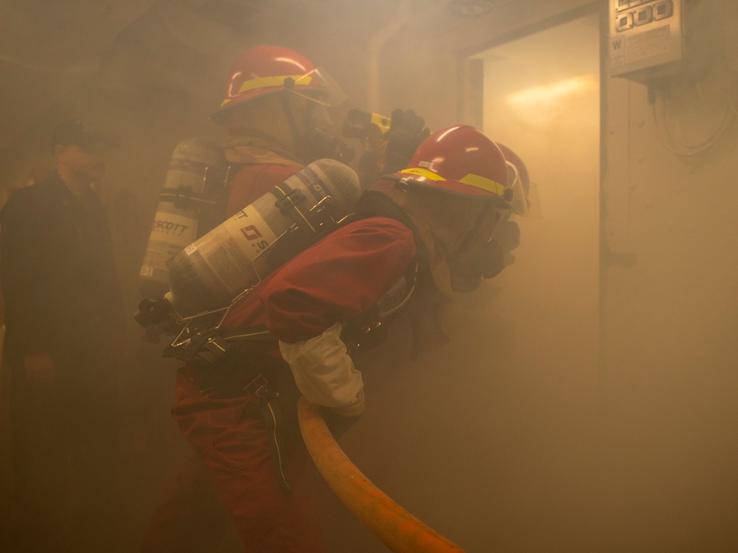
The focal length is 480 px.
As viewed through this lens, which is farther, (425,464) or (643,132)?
(425,464)

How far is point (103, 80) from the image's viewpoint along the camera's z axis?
4.15ft

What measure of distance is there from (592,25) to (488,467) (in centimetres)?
124

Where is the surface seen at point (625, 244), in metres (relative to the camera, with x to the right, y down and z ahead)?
(0.64, -0.08, 1.21)

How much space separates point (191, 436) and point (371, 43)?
1.34 meters

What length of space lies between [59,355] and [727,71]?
5.52ft

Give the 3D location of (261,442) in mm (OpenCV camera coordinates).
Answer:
(-213, 330, 954)

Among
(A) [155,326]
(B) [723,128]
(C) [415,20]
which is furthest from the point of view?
(C) [415,20]

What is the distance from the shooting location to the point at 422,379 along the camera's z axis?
1.43m

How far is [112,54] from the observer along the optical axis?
128 centimetres

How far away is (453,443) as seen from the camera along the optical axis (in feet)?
4.56

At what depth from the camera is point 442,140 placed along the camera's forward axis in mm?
1128

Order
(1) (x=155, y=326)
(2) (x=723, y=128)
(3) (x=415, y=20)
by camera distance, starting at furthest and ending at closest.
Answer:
(3) (x=415, y=20) > (1) (x=155, y=326) > (2) (x=723, y=128)

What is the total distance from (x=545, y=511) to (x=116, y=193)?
1435mm

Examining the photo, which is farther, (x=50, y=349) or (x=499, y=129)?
(x=499, y=129)

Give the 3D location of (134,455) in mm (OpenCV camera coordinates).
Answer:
(-631, 481, 1296)

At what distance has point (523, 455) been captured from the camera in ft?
4.36

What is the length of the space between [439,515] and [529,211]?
88 centimetres

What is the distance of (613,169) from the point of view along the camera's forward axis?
4.02ft

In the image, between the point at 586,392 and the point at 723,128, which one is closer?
the point at 723,128

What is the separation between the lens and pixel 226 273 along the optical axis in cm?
102

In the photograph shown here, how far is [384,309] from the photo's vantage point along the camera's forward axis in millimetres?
1046

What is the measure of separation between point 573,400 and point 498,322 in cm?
29
